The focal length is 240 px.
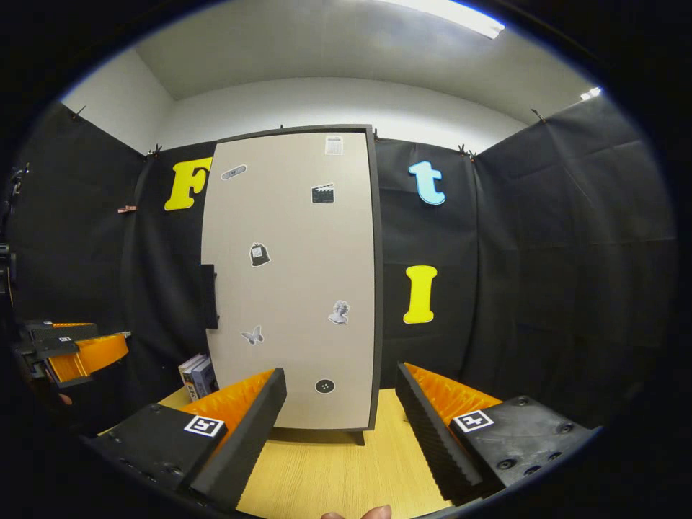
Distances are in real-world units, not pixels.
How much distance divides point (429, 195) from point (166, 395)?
5.667 feet

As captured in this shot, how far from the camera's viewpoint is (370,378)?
383mm

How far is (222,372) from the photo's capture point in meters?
0.367

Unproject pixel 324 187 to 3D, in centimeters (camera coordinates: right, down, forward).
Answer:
(-3.8, -15.0, 40.8)

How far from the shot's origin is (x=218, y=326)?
37.3 centimetres

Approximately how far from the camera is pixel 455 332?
3.278ft

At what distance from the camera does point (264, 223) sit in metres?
0.400

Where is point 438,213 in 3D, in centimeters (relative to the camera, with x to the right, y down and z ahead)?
(44.3, -25.2, 102.4)

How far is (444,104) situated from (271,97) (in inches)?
47.16

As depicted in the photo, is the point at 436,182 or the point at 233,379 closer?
the point at 233,379

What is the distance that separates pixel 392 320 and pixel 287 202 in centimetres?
78.0

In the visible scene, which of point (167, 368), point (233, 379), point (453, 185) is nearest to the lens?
point (233, 379)

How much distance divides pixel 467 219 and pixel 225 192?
42.06 inches

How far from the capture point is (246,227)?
1.306 ft

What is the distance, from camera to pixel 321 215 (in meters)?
0.404

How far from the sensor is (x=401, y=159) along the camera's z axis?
1.033 m

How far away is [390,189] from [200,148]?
951 millimetres

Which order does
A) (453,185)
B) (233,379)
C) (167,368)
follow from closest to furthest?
(233,379) < (167,368) < (453,185)

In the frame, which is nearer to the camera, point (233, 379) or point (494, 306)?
point (233, 379)

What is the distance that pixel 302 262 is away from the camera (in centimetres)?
39.6

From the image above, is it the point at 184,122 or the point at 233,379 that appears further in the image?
the point at 184,122

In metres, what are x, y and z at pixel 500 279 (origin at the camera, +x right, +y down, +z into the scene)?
(0.701, 0.096, 0.877)

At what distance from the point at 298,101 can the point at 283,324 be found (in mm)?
1393
